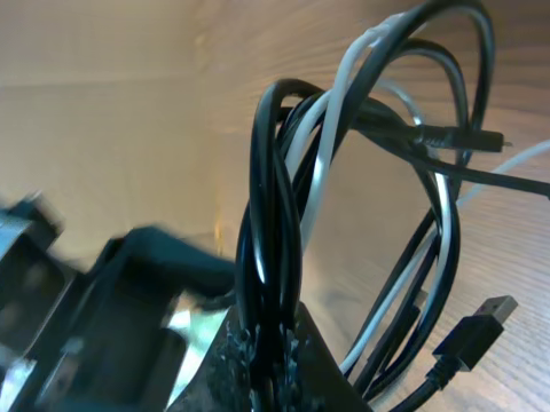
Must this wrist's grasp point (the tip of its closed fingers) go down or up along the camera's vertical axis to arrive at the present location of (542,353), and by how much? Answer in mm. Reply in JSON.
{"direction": "down", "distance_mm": 58}

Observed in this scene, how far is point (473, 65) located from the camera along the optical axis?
248 mm

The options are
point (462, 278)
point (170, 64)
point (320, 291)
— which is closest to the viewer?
point (462, 278)

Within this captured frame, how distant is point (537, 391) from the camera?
246 mm

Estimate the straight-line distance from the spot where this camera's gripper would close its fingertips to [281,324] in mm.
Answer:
14

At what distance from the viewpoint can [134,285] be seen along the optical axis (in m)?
0.18

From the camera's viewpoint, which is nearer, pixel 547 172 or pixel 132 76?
pixel 547 172

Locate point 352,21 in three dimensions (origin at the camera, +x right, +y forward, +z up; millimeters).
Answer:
(72, 349, 173)

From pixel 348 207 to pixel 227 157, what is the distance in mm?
422

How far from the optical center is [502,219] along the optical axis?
248 mm

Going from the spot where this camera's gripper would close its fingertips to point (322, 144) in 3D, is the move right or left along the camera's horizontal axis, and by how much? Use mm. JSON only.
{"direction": "right", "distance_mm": 18}

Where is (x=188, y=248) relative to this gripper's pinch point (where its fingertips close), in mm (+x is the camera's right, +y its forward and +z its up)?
(-39, 91, 13)

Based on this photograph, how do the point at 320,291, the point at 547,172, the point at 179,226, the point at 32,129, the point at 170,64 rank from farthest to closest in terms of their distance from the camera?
the point at 179,226 > the point at 170,64 > the point at 32,129 > the point at 320,291 > the point at 547,172

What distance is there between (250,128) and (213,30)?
0.823 feet

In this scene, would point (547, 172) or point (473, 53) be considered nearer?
point (547, 172)

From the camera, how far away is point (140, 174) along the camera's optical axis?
82.4 cm

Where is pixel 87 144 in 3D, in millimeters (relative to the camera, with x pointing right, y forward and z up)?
(-391, 756, 128)

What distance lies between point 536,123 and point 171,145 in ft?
2.44

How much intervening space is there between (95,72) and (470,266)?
75.8 centimetres

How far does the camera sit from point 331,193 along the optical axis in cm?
43.2

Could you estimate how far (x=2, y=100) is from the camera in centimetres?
67.0

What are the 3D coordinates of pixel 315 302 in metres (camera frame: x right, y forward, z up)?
(0.055, 0.515, -0.133)

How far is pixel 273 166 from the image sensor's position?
0.306 ft

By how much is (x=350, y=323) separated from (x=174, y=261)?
31.5 centimetres

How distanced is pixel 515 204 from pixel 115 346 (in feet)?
0.80

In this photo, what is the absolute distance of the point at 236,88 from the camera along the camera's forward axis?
2.176ft

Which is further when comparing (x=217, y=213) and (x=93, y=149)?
(x=217, y=213)
